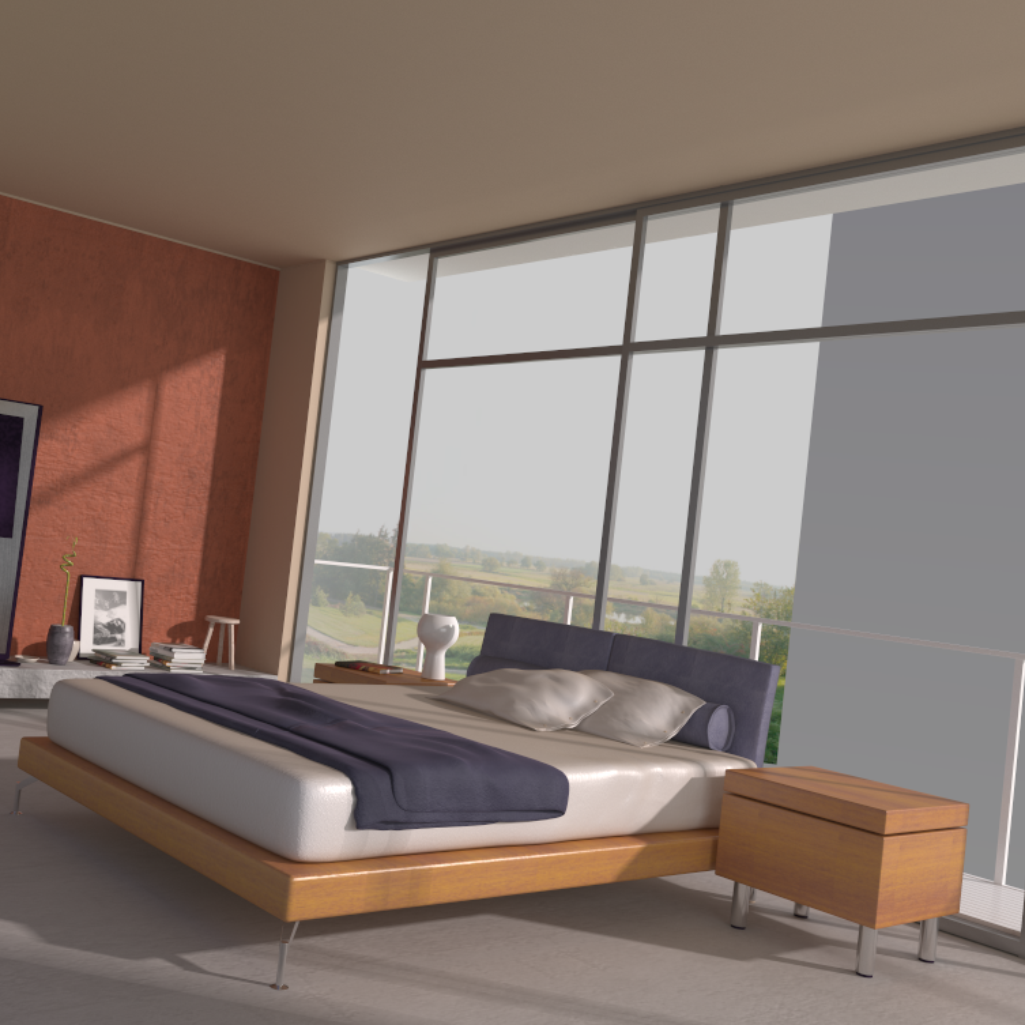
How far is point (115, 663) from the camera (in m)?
7.760
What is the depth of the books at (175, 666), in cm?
800.1
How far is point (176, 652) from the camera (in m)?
7.985
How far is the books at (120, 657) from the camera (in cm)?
777.9
